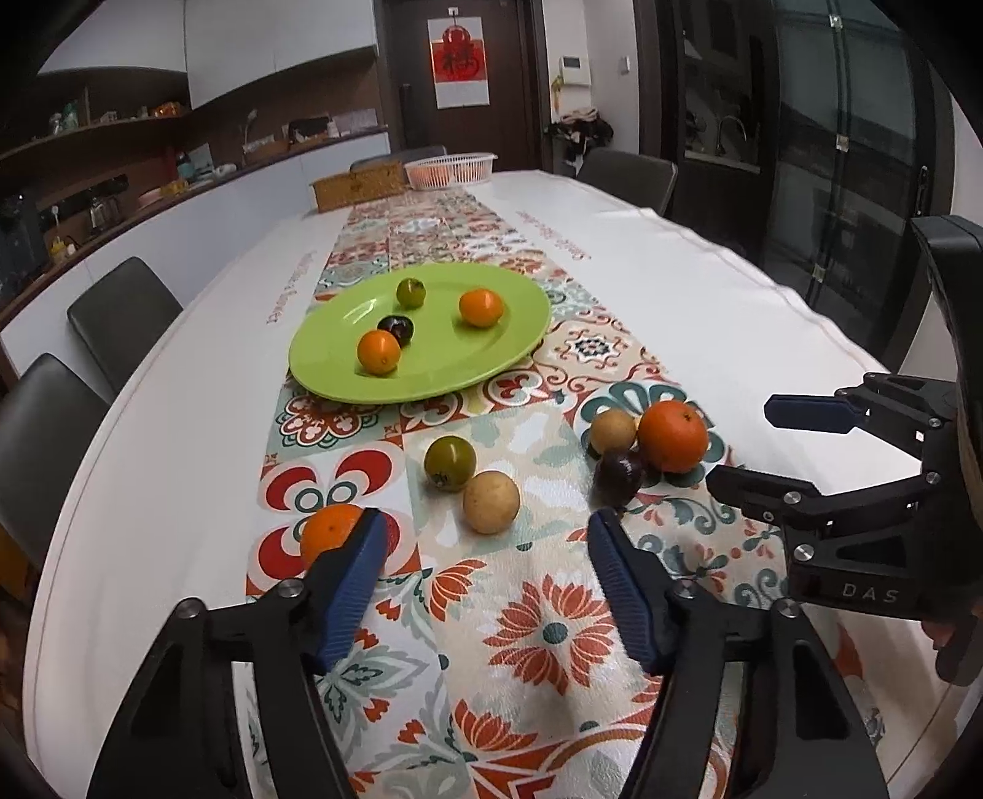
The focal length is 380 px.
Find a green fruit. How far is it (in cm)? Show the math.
Pixel: (448, 464)
Edges: (433, 483), (467, 441)
Apparent size = √((467 − 433)² + (483 − 441)²) = 54 px
Actual size ≈ 2.7 cm
Depth = focal length × actual size ÷ apparent size = 380 × 2.7 ÷ 54 = 19.0 cm
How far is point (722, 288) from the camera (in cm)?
35.8
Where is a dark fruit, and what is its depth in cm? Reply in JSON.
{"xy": [619, 472], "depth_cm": 17.2}
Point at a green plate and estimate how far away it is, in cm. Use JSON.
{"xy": [448, 356], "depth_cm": 27.6}
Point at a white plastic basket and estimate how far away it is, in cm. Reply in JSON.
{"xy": [469, 168], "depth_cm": 83.4}
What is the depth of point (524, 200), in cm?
68.2
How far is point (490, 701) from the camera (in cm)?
11.8
